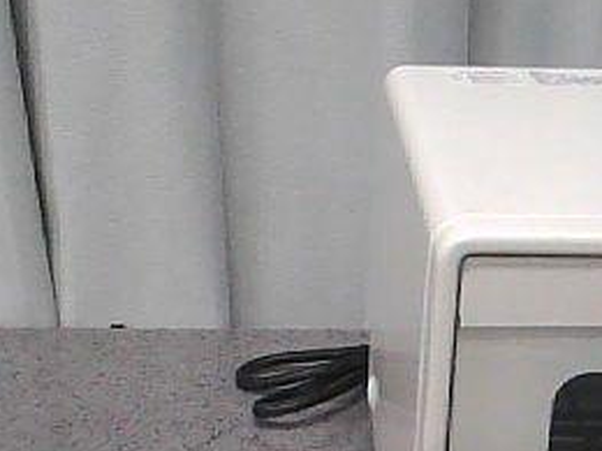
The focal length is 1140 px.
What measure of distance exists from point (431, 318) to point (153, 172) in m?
0.36

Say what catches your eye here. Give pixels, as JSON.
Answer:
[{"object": "black coiled cable", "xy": [297, 382]}]

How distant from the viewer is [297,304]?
71.9 cm

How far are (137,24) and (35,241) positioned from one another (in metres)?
0.14

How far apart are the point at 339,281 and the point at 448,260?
15.24 inches

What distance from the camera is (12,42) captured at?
0.65 m

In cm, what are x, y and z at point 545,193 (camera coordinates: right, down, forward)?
(7.7, -1.0, 35.5)

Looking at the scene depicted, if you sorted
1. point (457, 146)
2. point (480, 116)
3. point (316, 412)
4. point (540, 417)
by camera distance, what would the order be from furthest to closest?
point (316, 412), point (480, 116), point (457, 146), point (540, 417)

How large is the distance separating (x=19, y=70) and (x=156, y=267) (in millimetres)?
137

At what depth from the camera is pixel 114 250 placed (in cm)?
68.7

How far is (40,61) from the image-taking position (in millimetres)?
645

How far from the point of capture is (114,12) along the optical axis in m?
0.63

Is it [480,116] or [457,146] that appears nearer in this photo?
[457,146]

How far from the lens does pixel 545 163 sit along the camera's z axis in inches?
15.02

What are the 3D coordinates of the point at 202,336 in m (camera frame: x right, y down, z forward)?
(-0.060, 0.068, 0.699)

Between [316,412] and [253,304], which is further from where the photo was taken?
[253,304]

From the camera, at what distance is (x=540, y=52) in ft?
2.20

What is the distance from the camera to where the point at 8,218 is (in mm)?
674
